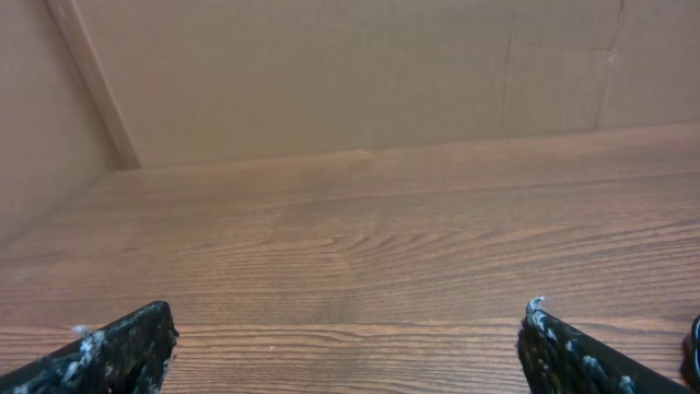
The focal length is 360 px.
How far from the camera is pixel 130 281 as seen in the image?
39.4 cm

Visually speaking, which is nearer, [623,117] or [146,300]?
[146,300]

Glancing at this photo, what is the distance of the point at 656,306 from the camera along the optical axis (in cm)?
27.6

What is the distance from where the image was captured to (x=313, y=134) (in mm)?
622

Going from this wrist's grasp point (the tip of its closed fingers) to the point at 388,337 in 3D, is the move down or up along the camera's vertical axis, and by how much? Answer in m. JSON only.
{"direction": "down", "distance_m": 0.079}

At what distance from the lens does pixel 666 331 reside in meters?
0.258

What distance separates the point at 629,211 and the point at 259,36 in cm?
54.3

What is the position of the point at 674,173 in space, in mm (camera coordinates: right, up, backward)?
(397, 30, -432)

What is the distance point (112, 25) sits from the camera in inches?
22.15

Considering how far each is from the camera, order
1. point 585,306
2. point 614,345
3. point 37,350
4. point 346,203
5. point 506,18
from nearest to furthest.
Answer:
point 614,345, point 585,306, point 37,350, point 346,203, point 506,18

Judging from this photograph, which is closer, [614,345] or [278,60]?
[614,345]

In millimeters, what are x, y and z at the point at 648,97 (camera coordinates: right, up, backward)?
(457, 153, -542)

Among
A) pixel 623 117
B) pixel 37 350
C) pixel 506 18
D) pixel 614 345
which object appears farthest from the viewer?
pixel 623 117

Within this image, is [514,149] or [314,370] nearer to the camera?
[314,370]

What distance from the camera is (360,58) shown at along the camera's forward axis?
55.3cm

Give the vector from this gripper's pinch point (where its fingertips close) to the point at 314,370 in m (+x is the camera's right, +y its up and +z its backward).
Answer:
(-0.027, -0.098, -0.175)

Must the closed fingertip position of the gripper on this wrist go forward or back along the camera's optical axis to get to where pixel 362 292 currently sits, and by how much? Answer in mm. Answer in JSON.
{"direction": "forward", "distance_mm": 238}

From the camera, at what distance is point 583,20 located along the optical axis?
49.9 cm

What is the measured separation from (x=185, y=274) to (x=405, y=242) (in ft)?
0.803

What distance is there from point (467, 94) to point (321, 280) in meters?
0.389

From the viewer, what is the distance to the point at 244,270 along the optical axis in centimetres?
38.4

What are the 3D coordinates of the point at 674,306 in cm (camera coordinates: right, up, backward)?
(25.1, -8.5, -27.4)

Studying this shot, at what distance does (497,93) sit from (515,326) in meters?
0.399

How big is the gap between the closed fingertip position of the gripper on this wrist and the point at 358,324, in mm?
219

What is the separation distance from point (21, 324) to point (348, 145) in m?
0.479

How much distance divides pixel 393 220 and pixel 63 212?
0.532m

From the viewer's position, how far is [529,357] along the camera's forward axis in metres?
0.090
